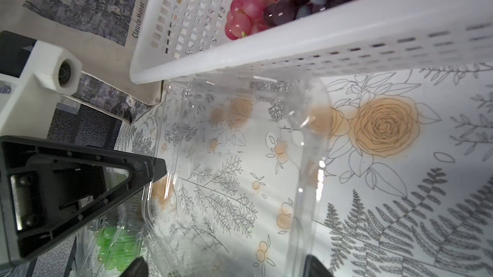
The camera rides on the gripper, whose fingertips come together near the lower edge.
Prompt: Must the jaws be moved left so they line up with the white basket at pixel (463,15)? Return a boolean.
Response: False

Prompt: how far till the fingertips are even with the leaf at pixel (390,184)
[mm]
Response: 53mm.

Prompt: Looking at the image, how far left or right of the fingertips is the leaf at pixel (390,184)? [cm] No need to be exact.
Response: Right 11cm.

